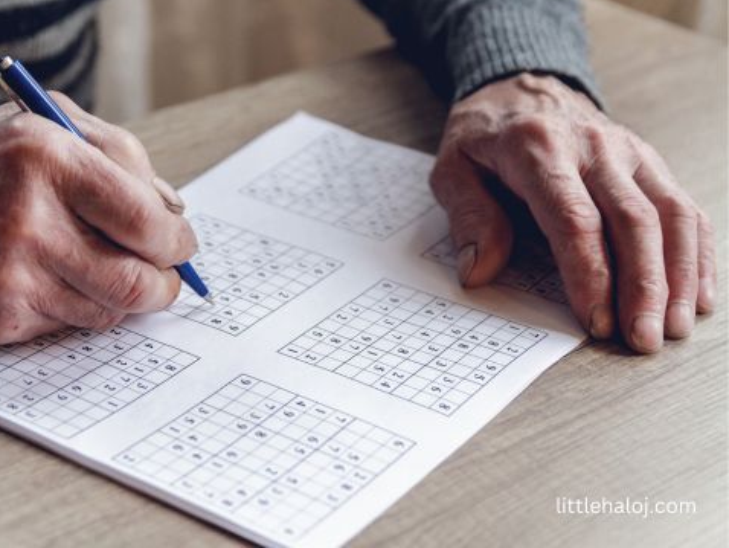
Q1. Depth reading at the puzzle square near column 266, row 455?
Options: 0.661 metres | 1.342 metres | 0.326 metres | 0.160 metres
A1. 0.661 metres

Q2. Which one is more in the foreground, point column 232, row 154 or the blue pen near column 55, row 115?
Options: the blue pen near column 55, row 115 | point column 232, row 154
A2. the blue pen near column 55, row 115

Q3. Give me the depth of point column 166, row 240.
Options: 0.724 metres | 0.395 metres | 1.325 metres | 0.216 metres
A3. 0.724 metres

Q4. How far does point column 240, row 451 lie from the point of view of this shot?
Options: 0.471 metres | 0.663 metres
A4. 0.663 metres

Q5. depth of point column 75, row 304
Options: 0.722 metres | 0.259 metres | 0.513 metres | 0.365 metres
A5. 0.722 metres

Q6. how far is it the blue pen near column 55, row 115 to the puzzle square near column 266, row 455
Options: 0.174 metres | 0.087 metres
A6. 0.174 metres

Q7. Give an estimate of the distance between point column 166, row 240 and point column 75, row 304.
Options: 0.013 metres | 0.024 metres | 0.082 metres | 0.044 metres
A7. 0.044 metres

Q8. For the log: distance between point column 240, row 451 and point column 232, row 154?
Options: 0.249 metres | 0.125 metres
A8. 0.249 metres

